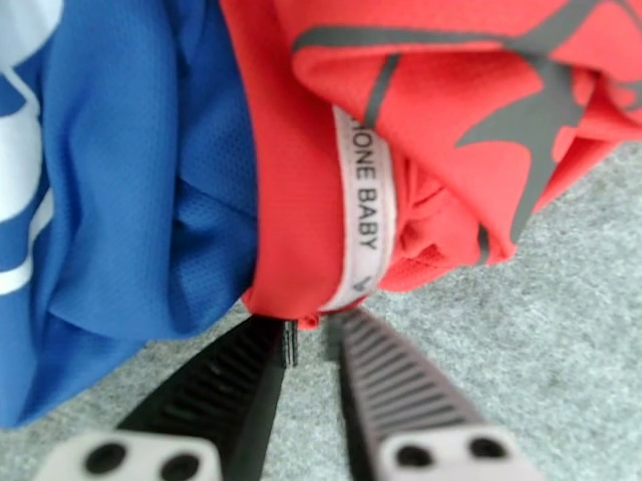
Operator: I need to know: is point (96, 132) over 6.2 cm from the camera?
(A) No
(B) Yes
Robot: (B) Yes
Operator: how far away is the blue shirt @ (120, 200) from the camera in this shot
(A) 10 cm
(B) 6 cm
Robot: (A) 10 cm
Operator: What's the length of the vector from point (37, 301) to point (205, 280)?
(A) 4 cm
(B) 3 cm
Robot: (A) 4 cm
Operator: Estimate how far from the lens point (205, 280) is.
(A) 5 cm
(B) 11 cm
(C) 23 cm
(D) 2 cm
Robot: (B) 11 cm
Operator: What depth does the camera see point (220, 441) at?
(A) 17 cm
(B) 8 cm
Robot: (B) 8 cm
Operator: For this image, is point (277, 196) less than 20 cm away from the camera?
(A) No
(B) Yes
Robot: (B) Yes
